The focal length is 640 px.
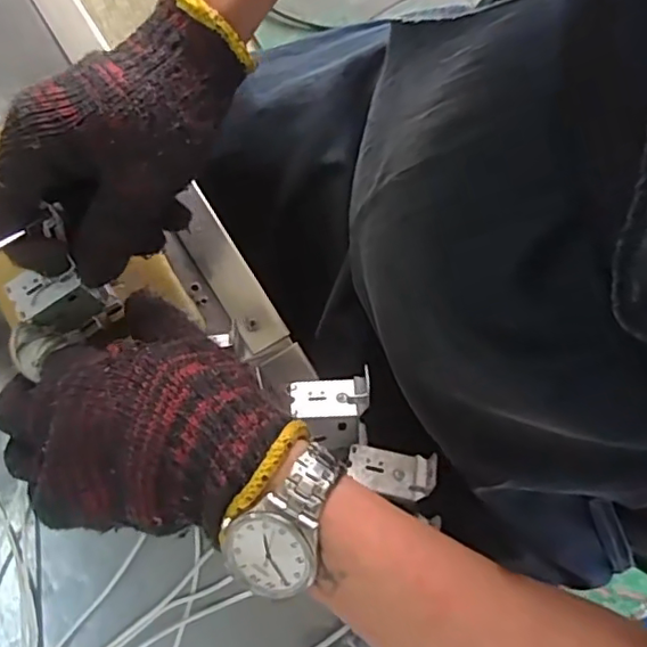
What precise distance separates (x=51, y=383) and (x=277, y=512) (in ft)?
0.38

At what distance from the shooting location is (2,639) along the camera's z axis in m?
0.33

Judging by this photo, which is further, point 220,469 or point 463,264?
point 463,264

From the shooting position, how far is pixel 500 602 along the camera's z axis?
24.7 centimetres

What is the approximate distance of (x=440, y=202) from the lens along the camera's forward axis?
315 mm

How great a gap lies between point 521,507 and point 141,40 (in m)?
0.33

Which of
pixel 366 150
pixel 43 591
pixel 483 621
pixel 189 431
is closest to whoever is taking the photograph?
pixel 483 621

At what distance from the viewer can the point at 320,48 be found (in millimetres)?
489

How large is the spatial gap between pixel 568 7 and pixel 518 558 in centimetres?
31.0

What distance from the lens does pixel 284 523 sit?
25.0cm

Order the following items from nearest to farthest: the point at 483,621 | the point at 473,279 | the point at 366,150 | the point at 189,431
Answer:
the point at 483,621, the point at 189,431, the point at 473,279, the point at 366,150

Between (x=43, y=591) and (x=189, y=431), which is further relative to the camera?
(x=43, y=591)

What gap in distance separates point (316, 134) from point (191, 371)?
24.5 cm

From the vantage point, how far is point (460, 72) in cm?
32.8

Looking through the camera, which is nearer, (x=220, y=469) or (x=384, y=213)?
(x=220, y=469)

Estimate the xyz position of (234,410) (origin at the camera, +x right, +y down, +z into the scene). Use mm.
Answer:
(-39, 36, 269)

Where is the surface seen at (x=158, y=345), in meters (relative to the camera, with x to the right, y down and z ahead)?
(-0.077, 0.010, 0.287)

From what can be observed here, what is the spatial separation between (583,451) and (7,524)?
306 mm

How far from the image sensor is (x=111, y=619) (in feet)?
1.11

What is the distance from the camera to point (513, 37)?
1.027 ft

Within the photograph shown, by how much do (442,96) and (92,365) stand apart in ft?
0.71

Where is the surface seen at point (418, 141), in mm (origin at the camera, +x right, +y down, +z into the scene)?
(46, -94, 336)

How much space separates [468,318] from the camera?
310 millimetres
